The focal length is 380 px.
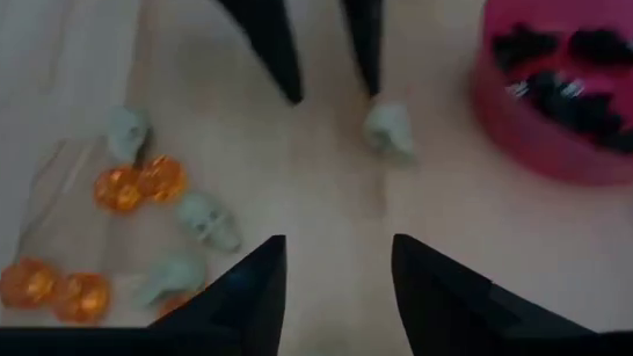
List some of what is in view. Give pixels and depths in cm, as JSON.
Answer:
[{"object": "pink bowl", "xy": [540, 150], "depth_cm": 16.8}]

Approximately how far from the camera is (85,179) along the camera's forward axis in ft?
0.65

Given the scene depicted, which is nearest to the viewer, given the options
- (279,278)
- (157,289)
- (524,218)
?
(279,278)

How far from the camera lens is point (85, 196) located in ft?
0.64

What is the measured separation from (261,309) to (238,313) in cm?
1.0

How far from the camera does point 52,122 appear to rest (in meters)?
0.21

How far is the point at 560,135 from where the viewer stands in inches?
5.82

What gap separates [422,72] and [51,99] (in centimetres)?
21.7

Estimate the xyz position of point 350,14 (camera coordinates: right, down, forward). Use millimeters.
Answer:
(14, -68, 159)

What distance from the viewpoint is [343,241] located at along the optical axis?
0.18 metres

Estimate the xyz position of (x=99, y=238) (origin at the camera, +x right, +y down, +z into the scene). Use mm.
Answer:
(-109, 30, 185)

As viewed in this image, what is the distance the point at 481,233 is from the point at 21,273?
8.57 inches

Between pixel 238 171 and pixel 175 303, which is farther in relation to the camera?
pixel 238 171

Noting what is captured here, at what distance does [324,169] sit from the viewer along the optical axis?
0.19 m

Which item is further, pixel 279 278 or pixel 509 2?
pixel 509 2

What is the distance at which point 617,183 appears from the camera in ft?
0.59

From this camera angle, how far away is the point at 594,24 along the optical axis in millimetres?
208

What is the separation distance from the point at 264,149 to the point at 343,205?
0.169ft
